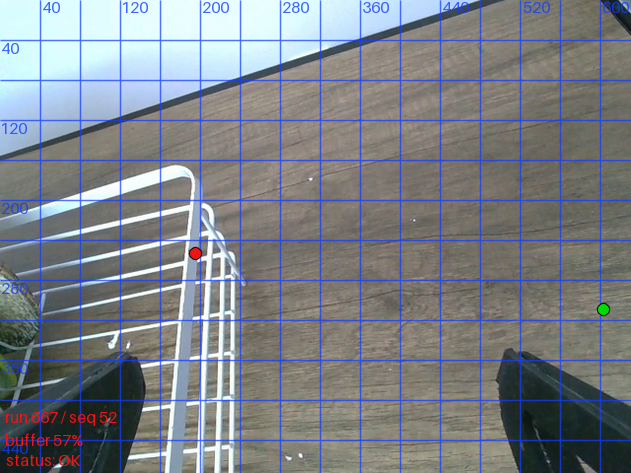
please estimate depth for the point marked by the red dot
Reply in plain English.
Roughly 0.215 m from the viewpoint.
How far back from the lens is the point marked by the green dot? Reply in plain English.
Approximately 0.243 m.
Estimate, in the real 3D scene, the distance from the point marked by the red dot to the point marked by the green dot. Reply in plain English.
About 0.256 m.
